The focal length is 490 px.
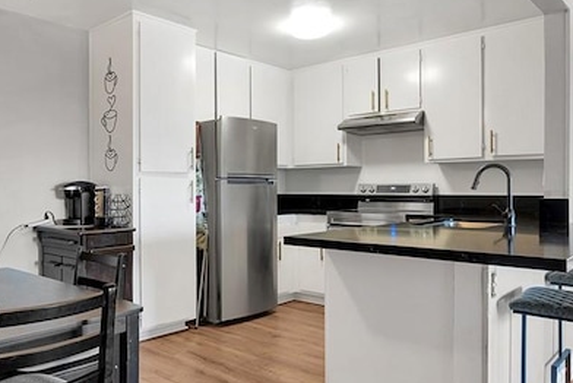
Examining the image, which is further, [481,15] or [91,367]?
[481,15]

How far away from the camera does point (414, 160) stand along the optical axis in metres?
4.87

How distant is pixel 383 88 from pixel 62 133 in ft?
9.52

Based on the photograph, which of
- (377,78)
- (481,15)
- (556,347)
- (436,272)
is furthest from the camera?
(377,78)

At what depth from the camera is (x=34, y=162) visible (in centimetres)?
338

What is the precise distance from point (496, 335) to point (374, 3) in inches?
96.1

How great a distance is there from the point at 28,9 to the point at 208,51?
61.9 inches

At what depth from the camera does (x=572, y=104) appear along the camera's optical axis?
3.14 meters

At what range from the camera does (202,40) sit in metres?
4.13

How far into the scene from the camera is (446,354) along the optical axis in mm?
2044

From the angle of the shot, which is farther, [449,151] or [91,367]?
[449,151]

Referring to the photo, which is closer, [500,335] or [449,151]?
[500,335]

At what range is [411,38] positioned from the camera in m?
4.41

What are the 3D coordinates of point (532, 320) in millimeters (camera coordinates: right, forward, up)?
(1118, 2427, -600)

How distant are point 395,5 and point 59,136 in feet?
8.74

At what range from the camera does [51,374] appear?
161cm

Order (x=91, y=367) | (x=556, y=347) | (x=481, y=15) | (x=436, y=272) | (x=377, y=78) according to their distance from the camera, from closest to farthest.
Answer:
1. (x=91, y=367)
2. (x=436, y=272)
3. (x=556, y=347)
4. (x=481, y=15)
5. (x=377, y=78)

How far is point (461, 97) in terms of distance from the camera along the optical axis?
433cm

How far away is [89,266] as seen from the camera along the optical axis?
2.65 meters

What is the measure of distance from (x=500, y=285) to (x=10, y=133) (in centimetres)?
316

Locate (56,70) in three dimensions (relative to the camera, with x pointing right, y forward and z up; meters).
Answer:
(-1.78, 3.55, 0.93)

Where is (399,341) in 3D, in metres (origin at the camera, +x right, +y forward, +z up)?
(0.47, 2.15, -0.64)

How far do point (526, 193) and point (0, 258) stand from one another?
4193 mm
